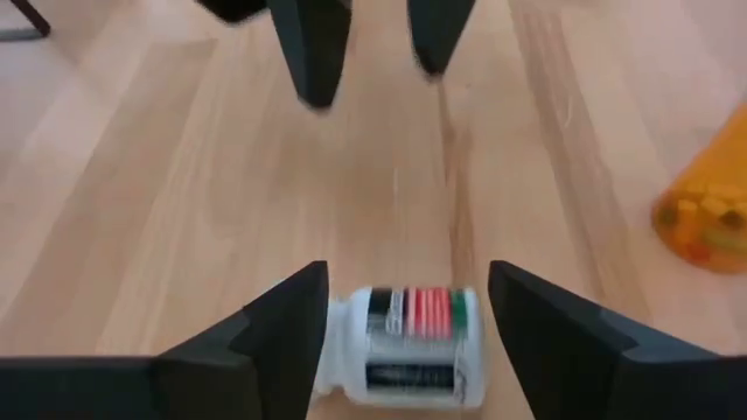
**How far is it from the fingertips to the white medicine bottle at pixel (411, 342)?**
1.7 centimeters

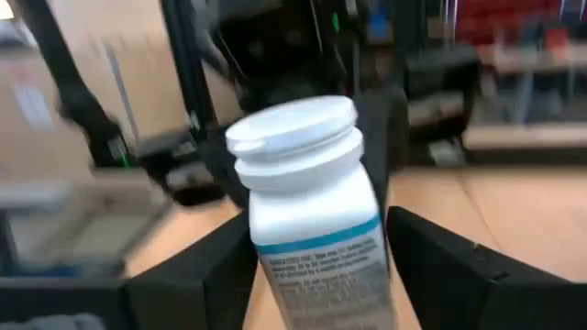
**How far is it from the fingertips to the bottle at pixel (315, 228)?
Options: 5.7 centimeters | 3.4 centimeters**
3.4 centimeters

